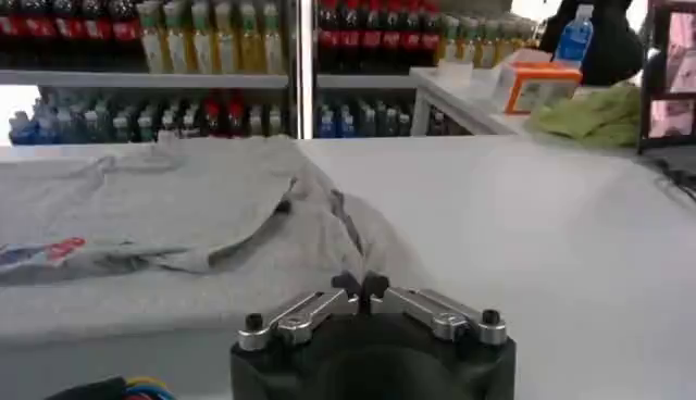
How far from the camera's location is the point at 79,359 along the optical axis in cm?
21.8

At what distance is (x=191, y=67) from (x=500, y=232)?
1.12m

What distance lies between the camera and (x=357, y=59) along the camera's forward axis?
124.9cm

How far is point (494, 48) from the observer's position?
131.0 centimetres

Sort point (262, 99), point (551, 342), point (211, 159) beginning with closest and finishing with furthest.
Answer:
point (551, 342) → point (211, 159) → point (262, 99)

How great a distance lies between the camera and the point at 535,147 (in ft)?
1.91

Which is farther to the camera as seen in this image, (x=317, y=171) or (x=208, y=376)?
(x=317, y=171)

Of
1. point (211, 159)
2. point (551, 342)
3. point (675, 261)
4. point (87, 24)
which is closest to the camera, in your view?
point (551, 342)

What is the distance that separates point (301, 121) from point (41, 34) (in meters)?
0.76

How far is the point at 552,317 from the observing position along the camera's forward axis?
0.891ft

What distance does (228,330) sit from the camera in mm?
242

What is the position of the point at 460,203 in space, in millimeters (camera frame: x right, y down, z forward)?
(123, -3, 410)

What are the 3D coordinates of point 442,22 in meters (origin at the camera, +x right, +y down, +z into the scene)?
(0.314, -0.643, 1.249)

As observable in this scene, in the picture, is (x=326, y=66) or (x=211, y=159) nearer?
(x=211, y=159)

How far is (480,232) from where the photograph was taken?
36.3 centimetres

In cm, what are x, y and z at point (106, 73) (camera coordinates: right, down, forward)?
(-74.3, -40.2, 107.3)

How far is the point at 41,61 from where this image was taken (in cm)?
105.8

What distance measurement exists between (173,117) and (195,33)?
0.29 meters

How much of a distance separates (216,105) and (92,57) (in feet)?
1.23

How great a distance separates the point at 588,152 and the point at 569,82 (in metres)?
0.23

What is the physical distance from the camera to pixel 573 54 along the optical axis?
833mm

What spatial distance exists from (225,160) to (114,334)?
24.8cm

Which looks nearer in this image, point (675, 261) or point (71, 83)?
point (675, 261)
